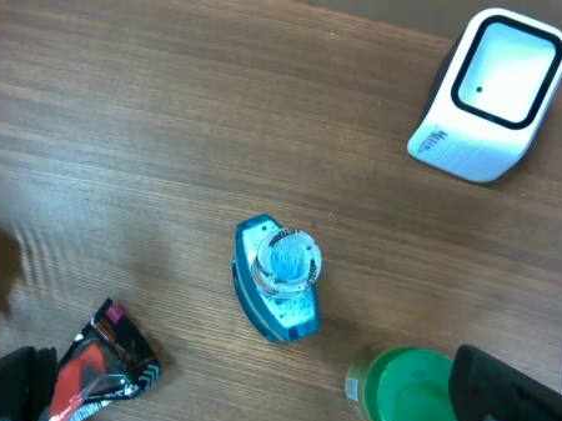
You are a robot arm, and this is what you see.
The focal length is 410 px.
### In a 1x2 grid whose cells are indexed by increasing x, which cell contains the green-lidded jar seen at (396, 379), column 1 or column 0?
Column 1.

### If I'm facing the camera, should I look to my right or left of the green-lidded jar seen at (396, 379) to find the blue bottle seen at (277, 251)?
Right.

